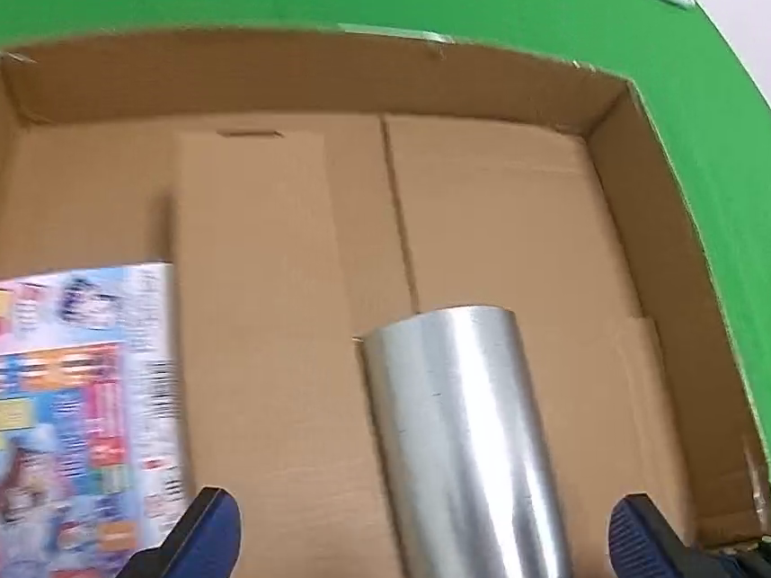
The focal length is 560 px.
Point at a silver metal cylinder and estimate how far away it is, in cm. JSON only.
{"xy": [472, 486], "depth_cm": 21.4}
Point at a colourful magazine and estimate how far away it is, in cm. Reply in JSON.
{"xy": [58, 432], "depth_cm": 21.4}
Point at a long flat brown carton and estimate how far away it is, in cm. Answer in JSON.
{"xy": [274, 387], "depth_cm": 23.0}
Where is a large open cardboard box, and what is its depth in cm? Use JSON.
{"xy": [669, 226], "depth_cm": 35.5}
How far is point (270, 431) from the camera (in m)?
0.222
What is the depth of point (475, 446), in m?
0.220
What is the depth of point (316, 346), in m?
0.241
